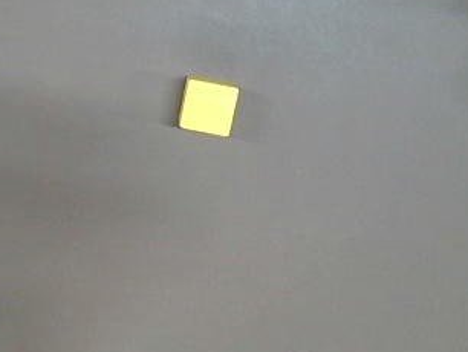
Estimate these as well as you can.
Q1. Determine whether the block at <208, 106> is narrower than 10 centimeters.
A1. yes

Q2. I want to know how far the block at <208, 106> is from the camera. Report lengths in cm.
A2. roughly 57.9 centimeters

